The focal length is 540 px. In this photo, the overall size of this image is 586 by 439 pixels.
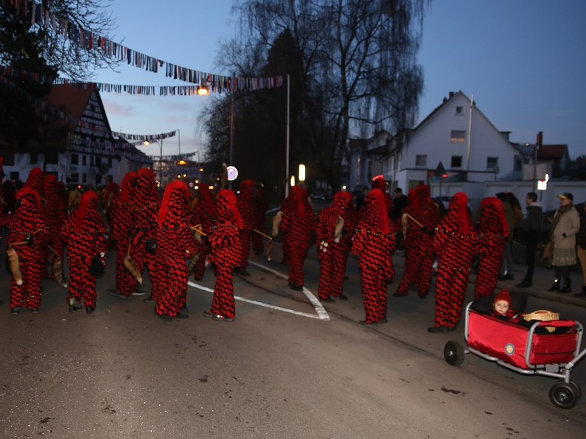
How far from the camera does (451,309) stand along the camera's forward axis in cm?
778

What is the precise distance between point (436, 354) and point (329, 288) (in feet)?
10.1

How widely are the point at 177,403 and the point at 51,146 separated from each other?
133 ft

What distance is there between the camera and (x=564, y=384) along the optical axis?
522cm

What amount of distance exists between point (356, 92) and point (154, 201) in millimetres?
20864

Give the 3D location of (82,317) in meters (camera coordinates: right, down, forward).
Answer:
(-3.14, 1.46, 7.85)

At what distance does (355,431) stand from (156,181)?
18.8 feet

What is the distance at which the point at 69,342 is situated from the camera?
258 inches

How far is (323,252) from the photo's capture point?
9.37 metres

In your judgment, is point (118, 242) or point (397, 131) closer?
point (118, 242)

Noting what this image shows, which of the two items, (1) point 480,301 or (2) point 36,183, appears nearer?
(1) point 480,301

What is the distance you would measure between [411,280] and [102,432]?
26.2ft

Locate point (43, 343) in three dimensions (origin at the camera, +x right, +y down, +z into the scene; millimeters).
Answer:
(-3065, 1530, 6419)

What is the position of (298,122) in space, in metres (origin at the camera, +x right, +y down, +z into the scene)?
(0.25, -5.17, 29.00)

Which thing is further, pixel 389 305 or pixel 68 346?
pixel 389 305

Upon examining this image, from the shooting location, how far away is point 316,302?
9.60 metres

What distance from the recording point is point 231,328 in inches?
297

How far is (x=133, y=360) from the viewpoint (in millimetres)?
5979

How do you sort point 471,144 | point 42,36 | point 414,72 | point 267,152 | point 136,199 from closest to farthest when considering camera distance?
1. point 136,199
2. point 42,36
3. point 414,72
4. point 267,152
5. point 471,144

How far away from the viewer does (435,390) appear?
18.3ft

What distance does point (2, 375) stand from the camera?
17.3 ft

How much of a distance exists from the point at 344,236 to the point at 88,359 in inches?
201

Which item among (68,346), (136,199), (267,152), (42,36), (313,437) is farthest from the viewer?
(267,152)
